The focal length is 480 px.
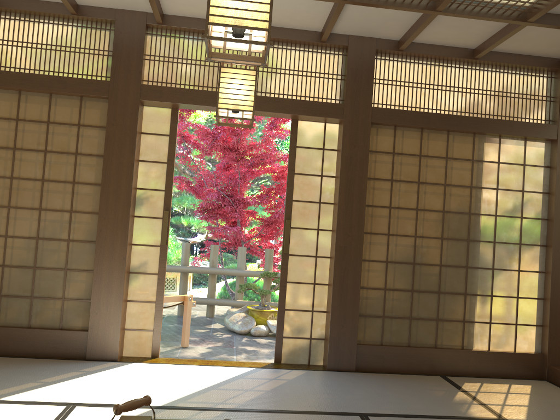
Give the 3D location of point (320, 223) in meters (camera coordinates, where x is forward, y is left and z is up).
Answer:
(4.49, -0.37, -0.12)

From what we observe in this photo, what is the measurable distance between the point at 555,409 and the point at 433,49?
3144 millimetres

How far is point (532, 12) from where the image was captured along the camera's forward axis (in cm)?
361

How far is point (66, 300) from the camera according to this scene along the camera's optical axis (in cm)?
413

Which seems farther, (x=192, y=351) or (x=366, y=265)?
(x=192, y=351)

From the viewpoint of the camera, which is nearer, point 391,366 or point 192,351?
point 391,366

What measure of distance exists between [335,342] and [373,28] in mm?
2758

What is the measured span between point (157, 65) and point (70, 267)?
6.28 feet

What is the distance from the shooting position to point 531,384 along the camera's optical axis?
4.26 m

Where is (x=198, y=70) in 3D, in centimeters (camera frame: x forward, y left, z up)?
(431, 73, 124)

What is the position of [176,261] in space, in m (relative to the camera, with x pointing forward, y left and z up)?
(10.27, 2.19, -1.09)

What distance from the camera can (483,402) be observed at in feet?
12.1

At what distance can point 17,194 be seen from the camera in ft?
13.5

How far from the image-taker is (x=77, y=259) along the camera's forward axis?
13.6 ft

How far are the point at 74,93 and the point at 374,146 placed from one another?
2.67 metres

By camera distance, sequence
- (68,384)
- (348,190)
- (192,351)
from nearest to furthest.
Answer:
1. (68,384)
2. (348,190)
3. (192,351)

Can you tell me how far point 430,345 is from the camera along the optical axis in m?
4.44

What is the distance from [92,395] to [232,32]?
2.64 m

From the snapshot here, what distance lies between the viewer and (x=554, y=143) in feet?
15.0

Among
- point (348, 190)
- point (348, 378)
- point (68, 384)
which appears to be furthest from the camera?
point (348, 190)

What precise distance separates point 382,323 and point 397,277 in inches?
17.2

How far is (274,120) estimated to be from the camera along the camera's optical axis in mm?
8556

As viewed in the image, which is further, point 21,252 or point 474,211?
point 474,211
